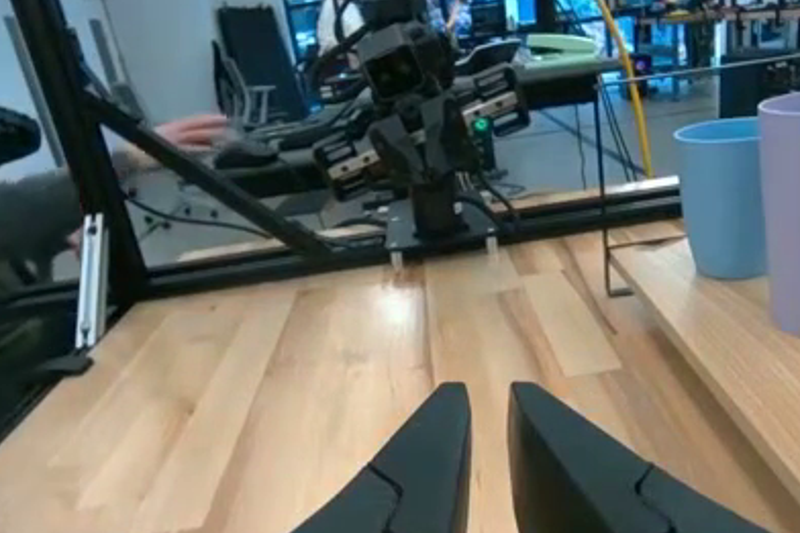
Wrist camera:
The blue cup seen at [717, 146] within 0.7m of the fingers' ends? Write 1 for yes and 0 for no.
1

